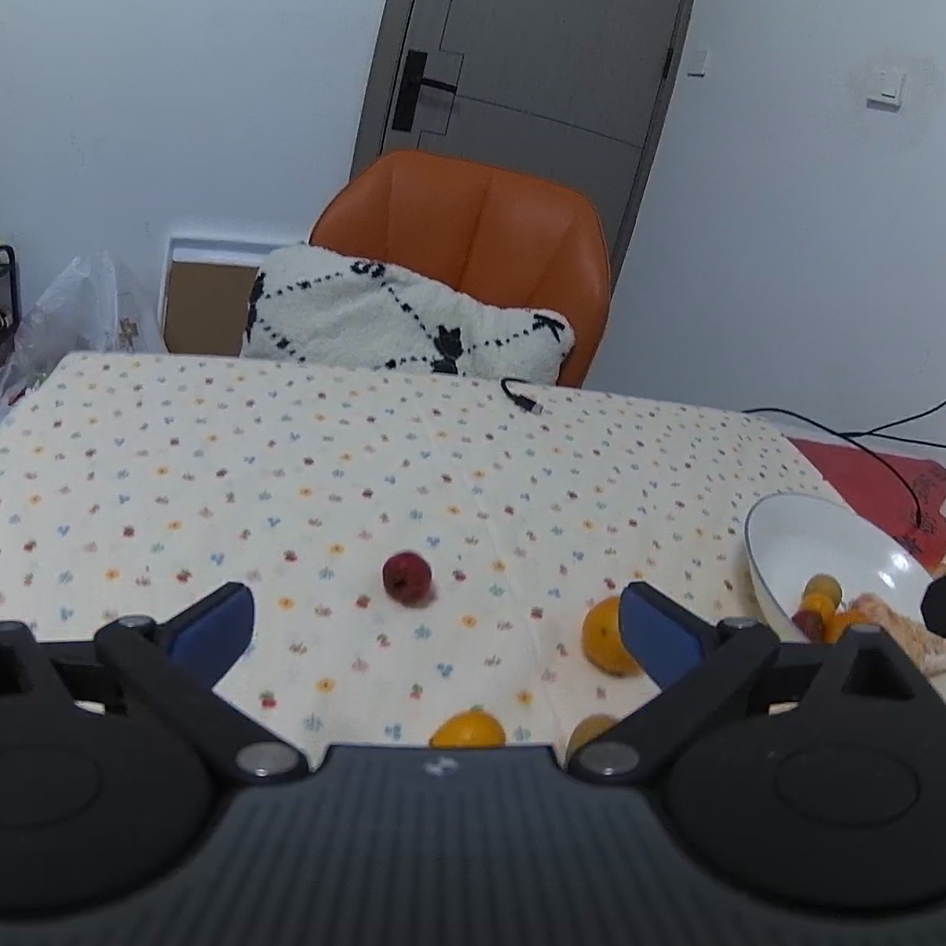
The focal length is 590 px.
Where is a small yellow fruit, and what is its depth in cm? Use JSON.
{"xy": [474, 728], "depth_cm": 21.1}
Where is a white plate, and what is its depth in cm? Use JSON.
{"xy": [797, 536], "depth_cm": 37.7}
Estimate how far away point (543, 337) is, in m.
0.832
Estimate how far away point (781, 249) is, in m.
1.126
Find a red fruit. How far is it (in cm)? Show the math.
Location: (408, 575)
Edges: (382, 578), (431, 578)
Span in pixels = 431 - 382 = 49 px
Actual span ~ 2.4 cm
Distance = focal length * actual span / span in pixels = 590 * 2.4 / 49 = 28.9 cm
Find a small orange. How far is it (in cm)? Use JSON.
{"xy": [600, 629], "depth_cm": 26.6}
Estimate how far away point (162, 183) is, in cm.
139.5
